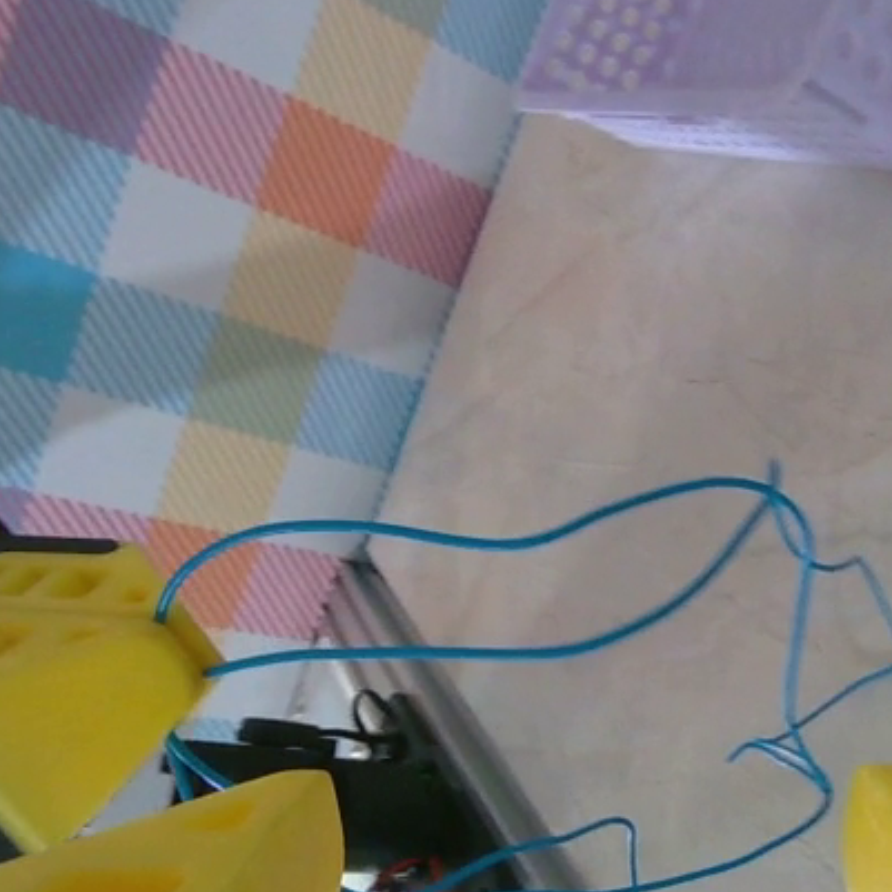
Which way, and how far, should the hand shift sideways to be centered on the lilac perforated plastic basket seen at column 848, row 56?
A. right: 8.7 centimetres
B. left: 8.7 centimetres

A

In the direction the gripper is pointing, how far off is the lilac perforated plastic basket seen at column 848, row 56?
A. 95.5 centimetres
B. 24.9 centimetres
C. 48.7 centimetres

B

